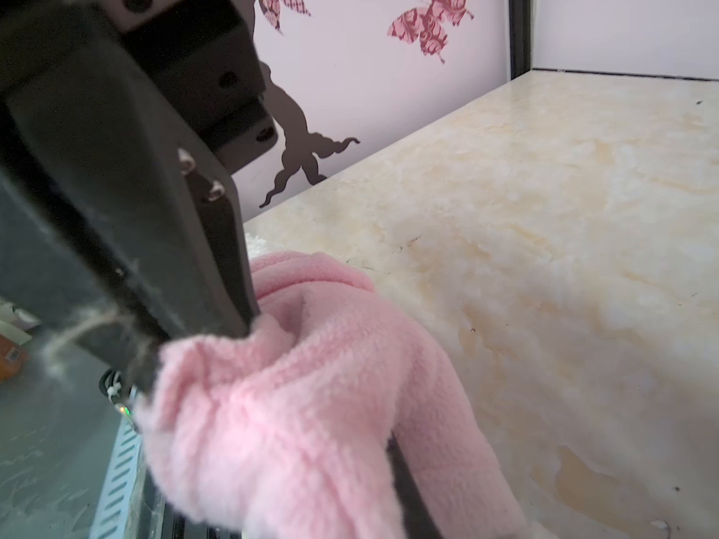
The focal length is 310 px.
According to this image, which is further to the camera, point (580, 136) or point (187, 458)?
point (580, 136)

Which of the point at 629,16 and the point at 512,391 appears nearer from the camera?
the point at 512,391

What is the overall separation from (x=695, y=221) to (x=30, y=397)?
0.790 meters

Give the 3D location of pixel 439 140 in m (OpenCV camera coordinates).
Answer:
(0.145, -0.223, 0.571)

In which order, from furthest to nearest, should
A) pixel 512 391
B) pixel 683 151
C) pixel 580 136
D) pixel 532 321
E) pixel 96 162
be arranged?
1. pixel 580 136
2. pixel 683 151
3. pixel 532 321
4. pixel 512 391
5. pixel 96 162

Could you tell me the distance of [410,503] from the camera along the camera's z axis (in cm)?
6.4

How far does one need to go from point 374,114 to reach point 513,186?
14.43 inches

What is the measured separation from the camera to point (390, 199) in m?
0.485

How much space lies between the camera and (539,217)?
355 mm

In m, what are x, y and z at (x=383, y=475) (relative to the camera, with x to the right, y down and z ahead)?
(0.004, 0.033, 0.056)

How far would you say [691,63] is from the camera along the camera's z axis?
1.533ft

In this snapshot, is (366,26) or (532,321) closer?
(532,321)

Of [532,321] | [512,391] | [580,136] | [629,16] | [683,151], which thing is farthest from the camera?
[629,16]

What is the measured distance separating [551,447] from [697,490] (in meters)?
0.065

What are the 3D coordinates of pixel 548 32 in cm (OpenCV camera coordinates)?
(38.2, -45.0, 62.8)

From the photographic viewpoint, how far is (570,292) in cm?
28.2

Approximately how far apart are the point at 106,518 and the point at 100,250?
0.334 meters

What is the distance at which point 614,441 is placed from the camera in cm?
20.4

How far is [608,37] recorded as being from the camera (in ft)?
1.773

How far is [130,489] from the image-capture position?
0.914ft

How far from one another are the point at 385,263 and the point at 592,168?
27.1 cm

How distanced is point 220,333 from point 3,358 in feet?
2.165

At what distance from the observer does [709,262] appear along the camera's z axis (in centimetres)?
26.2
